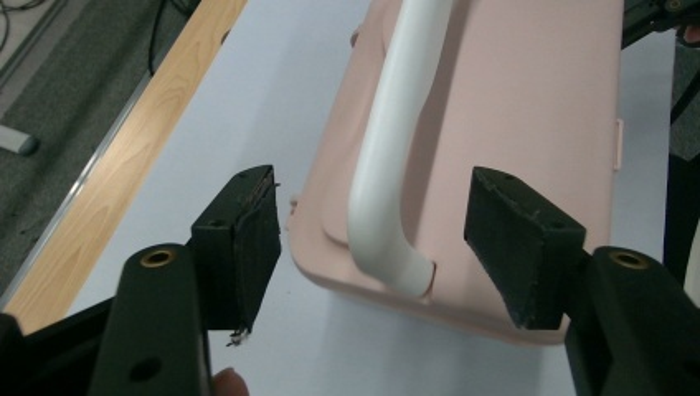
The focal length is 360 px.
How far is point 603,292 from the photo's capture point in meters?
0.065

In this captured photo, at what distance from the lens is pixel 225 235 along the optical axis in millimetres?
74

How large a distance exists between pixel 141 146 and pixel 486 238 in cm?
43.5

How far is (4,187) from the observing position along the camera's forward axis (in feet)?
3.670

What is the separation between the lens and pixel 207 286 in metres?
0.077

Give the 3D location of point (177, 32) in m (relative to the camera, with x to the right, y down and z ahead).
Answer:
(-0.638, -0.615, 1.316)

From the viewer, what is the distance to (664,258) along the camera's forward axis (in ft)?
1.366

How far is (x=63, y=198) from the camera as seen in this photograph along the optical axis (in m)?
1.094

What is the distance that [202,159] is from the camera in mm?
387

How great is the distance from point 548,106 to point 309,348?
26.1 centimetres

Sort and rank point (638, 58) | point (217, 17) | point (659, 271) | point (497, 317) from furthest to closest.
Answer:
point (217, 17) → point (638, 58) → point (497, 317) → point (659, 271)

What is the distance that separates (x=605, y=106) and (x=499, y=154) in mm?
63

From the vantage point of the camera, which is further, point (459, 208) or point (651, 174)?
point (651, 174)

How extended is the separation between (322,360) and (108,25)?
5.155ft

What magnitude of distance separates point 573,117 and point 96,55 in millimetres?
1585

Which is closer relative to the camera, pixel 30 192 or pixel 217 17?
pixel 217 17

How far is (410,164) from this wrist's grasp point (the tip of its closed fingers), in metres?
0.098

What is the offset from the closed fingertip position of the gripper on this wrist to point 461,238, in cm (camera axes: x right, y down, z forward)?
(5.0, 2.4, 6.8)

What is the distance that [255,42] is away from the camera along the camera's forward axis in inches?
17.31

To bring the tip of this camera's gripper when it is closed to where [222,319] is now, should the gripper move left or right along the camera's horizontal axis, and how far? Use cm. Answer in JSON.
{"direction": "left", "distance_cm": 3.3}

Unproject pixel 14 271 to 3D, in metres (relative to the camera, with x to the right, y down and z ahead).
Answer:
(-0.966, 0.210, 1.024)

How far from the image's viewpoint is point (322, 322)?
0.320 meters

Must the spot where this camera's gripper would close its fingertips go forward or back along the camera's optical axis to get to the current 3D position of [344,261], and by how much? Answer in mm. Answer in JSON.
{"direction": "forward", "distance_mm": 80}

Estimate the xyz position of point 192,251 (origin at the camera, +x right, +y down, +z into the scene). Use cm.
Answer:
(-3.3, 1.1, 7.5)

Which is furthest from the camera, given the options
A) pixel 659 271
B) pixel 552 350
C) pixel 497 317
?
pixel 552 350

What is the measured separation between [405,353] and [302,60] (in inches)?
13.24

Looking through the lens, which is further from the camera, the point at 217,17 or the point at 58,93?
the point at 58,93
